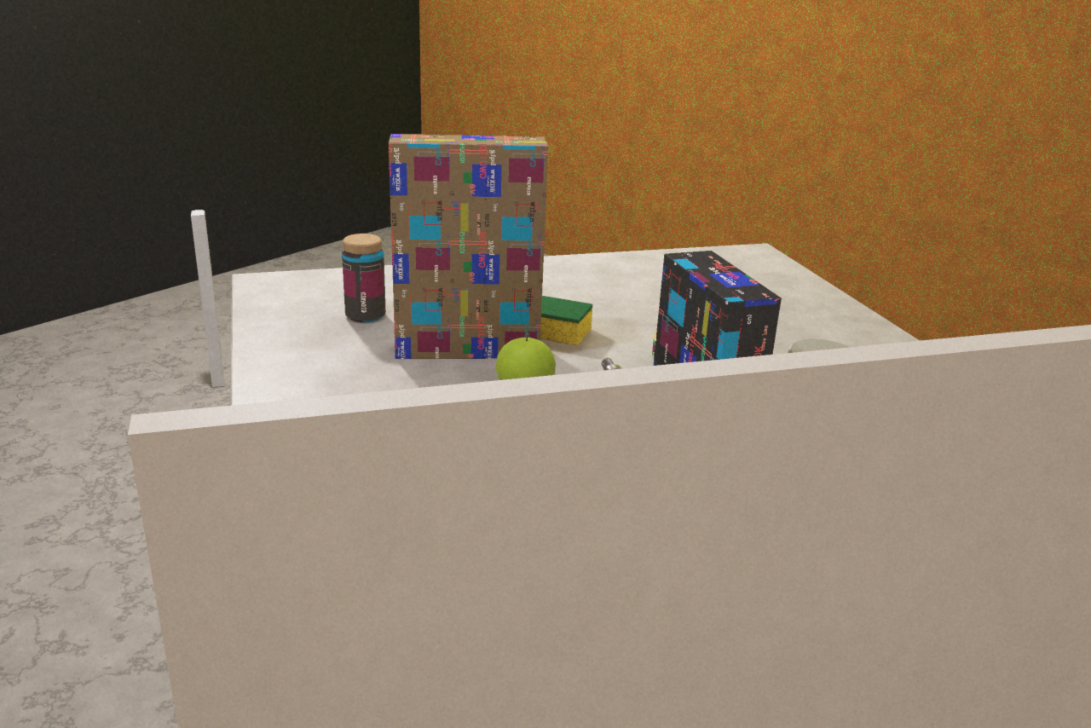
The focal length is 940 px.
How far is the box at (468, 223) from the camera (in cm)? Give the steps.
True size ≈ 30.3 cm
Edge pixels: (468, 135), (468, 358)
Size in pixels = 358 - 135 = 223 px
Distance = focal length · true size / size in pixels = 940 · 30.3 / 223 = 127.7 cm
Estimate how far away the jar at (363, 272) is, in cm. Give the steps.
True size ≈ 13.1 cm
Edge pixels: (362, 233), (365, 322)
Size in pixels = √((365 - 362)² + (322 - 233)²) = 89 px
Distance = focal length · true size / size in pixels = 940 · 13.1 / 89 = 138.4 cm
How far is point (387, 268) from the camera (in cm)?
162.9
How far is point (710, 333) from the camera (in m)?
1.007
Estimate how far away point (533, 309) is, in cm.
128.9
